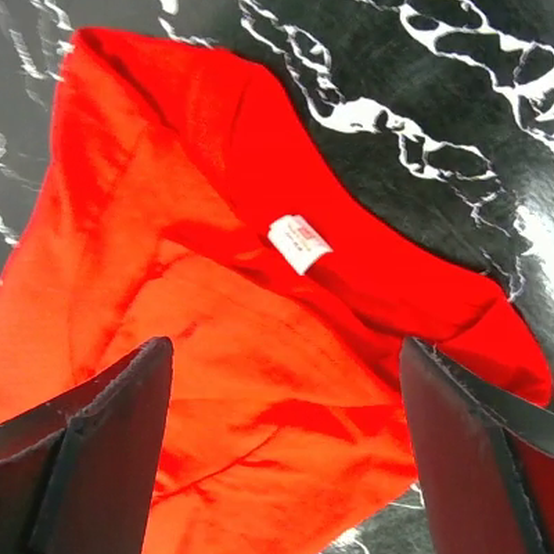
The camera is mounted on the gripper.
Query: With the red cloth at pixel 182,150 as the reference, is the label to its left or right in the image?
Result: Right
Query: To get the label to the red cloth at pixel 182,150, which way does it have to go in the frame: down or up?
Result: Up
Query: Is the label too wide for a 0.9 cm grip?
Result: Yes
